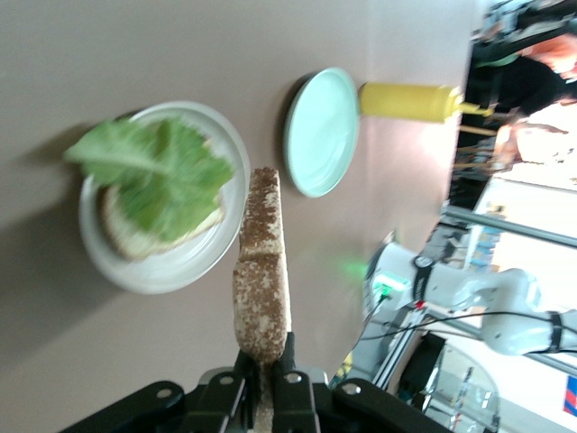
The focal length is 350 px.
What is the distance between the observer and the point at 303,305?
71.0cm

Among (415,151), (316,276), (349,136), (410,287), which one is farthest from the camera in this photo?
(415,151)

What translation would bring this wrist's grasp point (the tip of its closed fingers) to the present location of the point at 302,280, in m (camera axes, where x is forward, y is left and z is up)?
(0.515, -0.032, -0.056)

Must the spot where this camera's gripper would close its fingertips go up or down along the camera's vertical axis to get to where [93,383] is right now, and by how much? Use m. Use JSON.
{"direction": "down", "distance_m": 0.111}

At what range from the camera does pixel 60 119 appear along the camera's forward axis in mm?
283

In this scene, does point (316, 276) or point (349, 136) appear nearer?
point (349, 136)

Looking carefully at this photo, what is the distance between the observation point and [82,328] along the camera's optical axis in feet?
1.122

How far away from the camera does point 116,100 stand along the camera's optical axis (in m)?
0.315

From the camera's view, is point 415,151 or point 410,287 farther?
point 415,151

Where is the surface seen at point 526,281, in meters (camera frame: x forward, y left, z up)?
(0.837, -0.568, -0.149)

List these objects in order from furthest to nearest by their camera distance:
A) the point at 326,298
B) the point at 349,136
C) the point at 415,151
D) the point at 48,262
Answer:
the point at 415,151, the point at 326,298, the point at 349,136, the point at 48,262

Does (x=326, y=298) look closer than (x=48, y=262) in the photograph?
No

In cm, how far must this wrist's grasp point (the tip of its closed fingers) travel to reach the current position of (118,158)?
21.0

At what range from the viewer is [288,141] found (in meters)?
0.504

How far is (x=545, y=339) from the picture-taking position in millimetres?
738

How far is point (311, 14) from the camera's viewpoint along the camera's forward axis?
0.500 m

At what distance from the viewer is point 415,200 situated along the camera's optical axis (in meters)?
1.174

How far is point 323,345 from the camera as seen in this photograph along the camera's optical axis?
84.8 centimetres

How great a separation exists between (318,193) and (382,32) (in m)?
0.361

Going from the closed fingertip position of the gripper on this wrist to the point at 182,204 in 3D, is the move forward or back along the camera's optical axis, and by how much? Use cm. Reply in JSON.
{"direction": "forward", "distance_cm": 17.4}

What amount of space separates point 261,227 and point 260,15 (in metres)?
0.375

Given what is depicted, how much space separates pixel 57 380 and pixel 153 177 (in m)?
0.220

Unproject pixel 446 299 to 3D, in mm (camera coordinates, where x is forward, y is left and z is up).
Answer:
(894, -400, -205)

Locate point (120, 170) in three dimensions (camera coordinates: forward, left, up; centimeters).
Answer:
(29.4, 14.5, 4.2)

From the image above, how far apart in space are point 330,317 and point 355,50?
0.583m

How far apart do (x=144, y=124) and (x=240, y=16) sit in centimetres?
18.2

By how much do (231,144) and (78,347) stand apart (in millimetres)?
267
